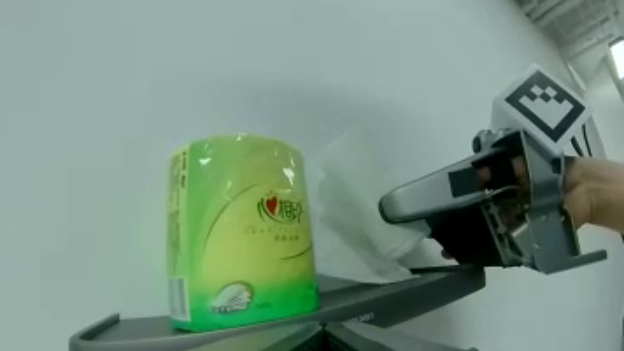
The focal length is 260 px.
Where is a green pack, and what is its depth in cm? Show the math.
Pixel: (239, 223)
Opposite edges: (227, 137), (245, 323)
Size in pixels = sqrt((245 - 227)^2 + (323 - 137)^2) = 187 px
Actual size ≈ 9.6 cm
Distance from the camera = focal length * actual size / size in pixels = 260 * 9.6 / 187 = 13.3 cm
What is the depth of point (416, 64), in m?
0.41
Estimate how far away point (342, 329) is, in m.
0.10
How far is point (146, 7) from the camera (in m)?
0.23
